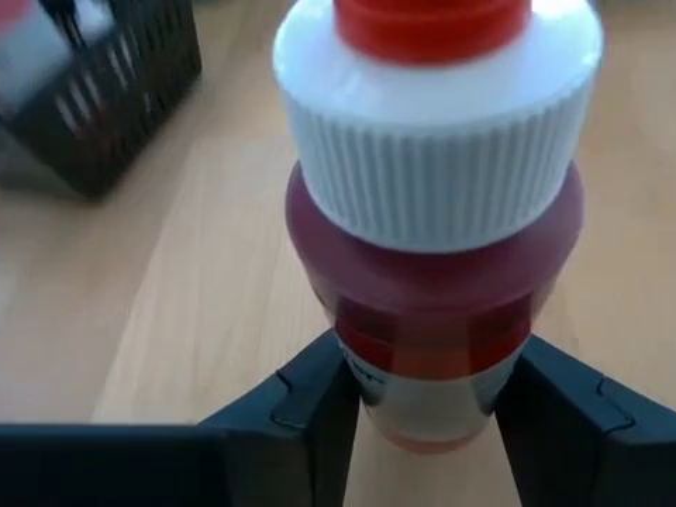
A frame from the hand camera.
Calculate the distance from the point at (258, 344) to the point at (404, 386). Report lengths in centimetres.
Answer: 8.8cm.
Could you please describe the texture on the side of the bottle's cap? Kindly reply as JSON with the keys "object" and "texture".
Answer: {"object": "bottle cap", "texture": "vertical ridges"}
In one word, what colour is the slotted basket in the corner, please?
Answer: Black
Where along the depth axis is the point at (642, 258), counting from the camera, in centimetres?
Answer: 13.7cm.
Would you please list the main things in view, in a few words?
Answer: Bottle, gripper fingers, slotted basket, wooden surface
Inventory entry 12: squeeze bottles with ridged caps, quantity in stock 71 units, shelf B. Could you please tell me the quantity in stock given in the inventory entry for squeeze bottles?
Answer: 71 units
